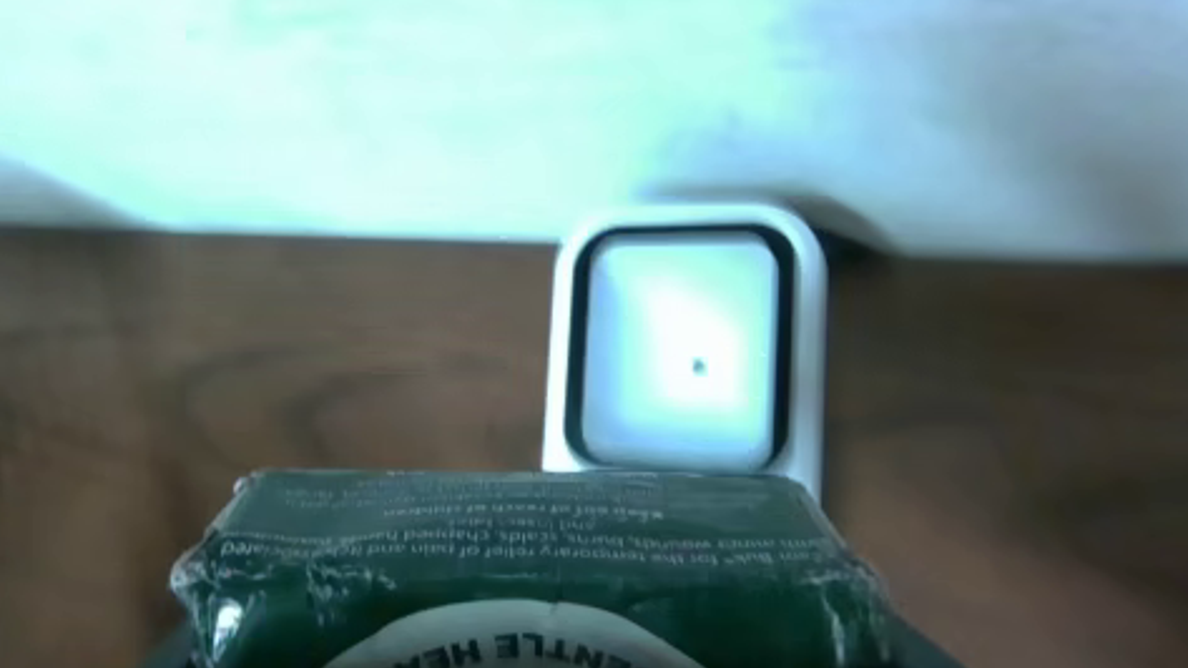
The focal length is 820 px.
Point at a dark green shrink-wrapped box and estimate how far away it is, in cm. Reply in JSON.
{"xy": [503, 644], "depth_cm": 7.2}
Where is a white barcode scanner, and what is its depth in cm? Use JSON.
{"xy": [689, 282], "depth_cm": 26.0}
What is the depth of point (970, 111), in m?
0.244
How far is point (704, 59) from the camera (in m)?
0.252
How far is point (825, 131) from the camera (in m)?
0.269
